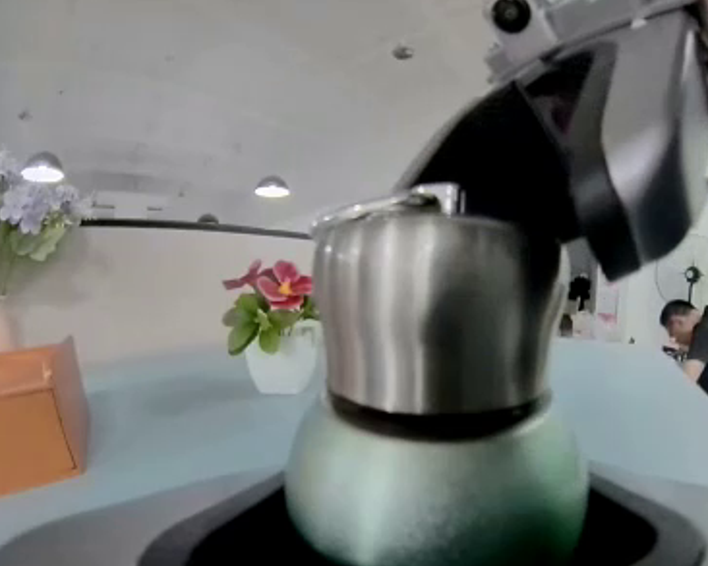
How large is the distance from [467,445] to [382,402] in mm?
23

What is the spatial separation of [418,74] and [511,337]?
4.291m

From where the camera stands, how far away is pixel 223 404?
0.294 meters

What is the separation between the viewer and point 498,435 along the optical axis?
0.187 feet

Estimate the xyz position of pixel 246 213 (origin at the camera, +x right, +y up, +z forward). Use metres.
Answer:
(-2.256, 1.468, 6.181)

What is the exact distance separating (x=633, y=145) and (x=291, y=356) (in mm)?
318

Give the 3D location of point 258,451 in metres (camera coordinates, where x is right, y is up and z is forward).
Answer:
(-0.078, -0.125, 0.202)

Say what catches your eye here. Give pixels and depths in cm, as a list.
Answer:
- travel cup [438,499]: 5.3 cm

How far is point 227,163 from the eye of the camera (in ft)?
17.411

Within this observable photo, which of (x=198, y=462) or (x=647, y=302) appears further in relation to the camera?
(x=647, y=302)

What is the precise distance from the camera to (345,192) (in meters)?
5.043

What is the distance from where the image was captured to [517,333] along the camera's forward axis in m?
0.059

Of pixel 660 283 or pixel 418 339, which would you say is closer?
pixel 418 339

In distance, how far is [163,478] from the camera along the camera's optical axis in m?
0.164

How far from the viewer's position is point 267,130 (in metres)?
4.501

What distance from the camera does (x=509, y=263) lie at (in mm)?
58

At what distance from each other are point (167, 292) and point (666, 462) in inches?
29.50

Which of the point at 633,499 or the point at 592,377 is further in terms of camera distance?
the point at 592,377
